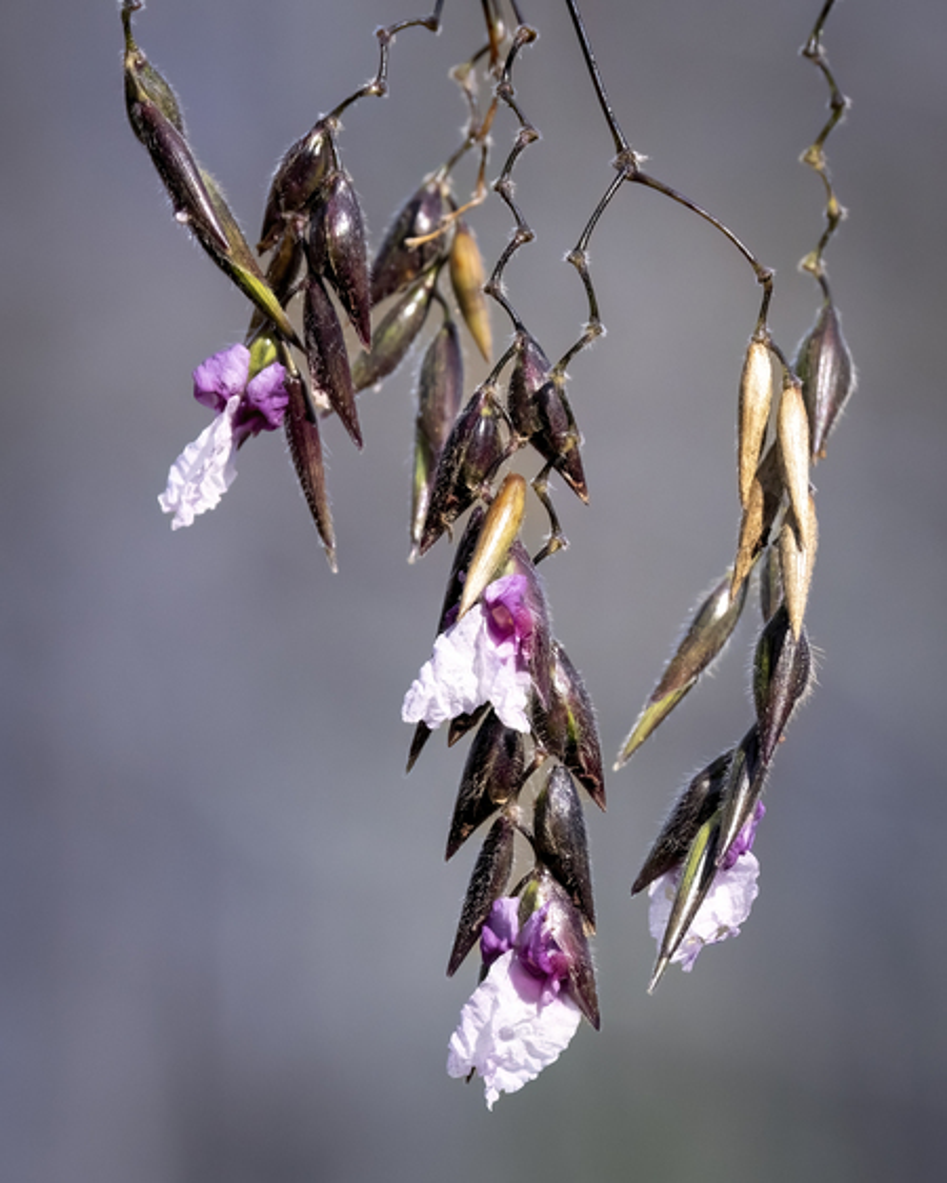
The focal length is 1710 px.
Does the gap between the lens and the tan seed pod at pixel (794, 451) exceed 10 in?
No
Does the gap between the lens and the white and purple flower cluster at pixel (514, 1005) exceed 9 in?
No
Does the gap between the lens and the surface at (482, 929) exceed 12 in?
No
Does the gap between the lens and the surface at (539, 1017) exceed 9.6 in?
No
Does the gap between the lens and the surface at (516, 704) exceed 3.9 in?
Yes
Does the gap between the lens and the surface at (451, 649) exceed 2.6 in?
Yes
